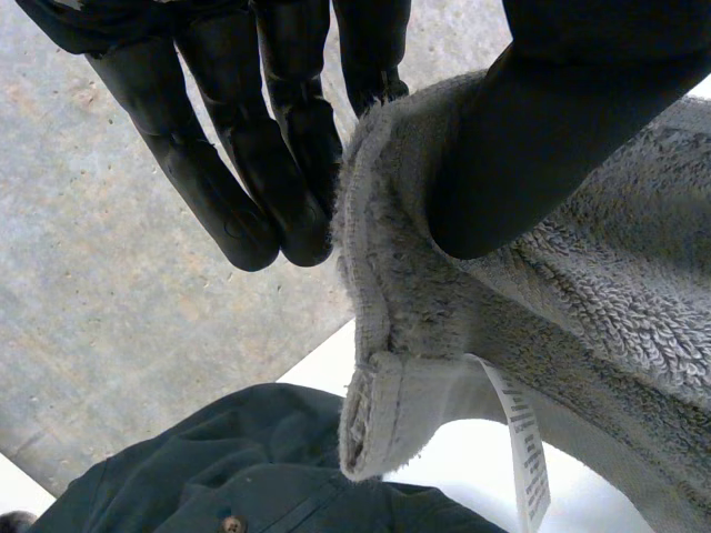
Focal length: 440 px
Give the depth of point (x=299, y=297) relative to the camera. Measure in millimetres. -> 590
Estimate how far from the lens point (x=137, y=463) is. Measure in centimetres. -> 32.7
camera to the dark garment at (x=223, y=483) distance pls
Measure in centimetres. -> 28.9
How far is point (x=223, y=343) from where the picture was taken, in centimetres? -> 56.2
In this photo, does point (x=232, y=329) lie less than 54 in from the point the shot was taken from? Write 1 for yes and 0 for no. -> 1
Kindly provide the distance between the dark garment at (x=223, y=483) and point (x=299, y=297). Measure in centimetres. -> 31.9
